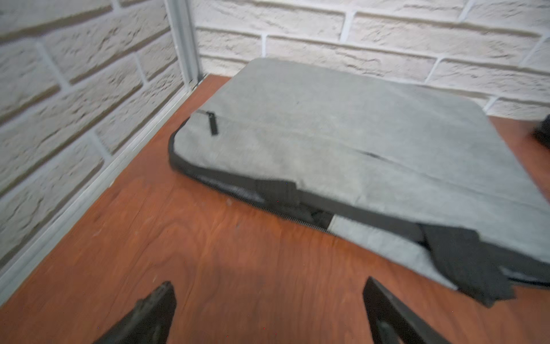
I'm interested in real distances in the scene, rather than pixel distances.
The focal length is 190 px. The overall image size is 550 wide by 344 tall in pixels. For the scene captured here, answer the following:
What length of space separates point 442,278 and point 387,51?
1.132 ft

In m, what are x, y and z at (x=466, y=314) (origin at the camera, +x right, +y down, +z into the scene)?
(0.149, 0.100, 0.147)

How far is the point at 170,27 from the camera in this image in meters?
0.336

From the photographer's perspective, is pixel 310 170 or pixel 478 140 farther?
pixel 478 140

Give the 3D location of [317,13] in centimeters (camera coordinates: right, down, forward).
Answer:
(7.8, -25.6, 32.7)

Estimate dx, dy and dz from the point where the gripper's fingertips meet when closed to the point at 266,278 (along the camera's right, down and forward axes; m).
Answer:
(-0.005, 0.028, 0.061)

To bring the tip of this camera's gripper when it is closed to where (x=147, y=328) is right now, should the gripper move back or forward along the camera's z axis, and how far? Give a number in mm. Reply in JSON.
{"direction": "back", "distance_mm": 22}

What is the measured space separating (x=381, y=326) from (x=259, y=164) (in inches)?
5.76

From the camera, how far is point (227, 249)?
0.170 metres

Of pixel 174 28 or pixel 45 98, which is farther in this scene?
pixel 174 28

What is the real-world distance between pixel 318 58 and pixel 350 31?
0.065 metres

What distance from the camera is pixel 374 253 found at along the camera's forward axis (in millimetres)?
172

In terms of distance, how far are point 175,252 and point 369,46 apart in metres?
0.416

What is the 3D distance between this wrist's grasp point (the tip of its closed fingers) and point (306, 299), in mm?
71

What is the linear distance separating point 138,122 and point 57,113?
104mm

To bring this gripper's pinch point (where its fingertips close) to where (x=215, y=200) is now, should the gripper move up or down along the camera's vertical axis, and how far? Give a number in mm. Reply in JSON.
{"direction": "up", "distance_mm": 26}

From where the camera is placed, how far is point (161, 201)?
0.658ft

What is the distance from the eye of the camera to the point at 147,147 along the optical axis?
0.257 metres

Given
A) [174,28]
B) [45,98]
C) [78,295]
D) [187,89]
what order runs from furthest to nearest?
[187,89], [174,28], [45,98], [78,295]

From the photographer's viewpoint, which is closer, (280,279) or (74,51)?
(280,279)

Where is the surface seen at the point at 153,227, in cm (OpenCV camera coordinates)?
(-11.3, 4.7, 18.3)

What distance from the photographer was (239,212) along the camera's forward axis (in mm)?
192

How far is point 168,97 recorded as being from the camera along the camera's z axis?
36.1 centimetres

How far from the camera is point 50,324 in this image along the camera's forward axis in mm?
134

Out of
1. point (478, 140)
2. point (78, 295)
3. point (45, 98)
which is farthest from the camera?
point (478, 140)

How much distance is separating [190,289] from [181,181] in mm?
109

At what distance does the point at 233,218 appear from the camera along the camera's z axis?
0.620 feet
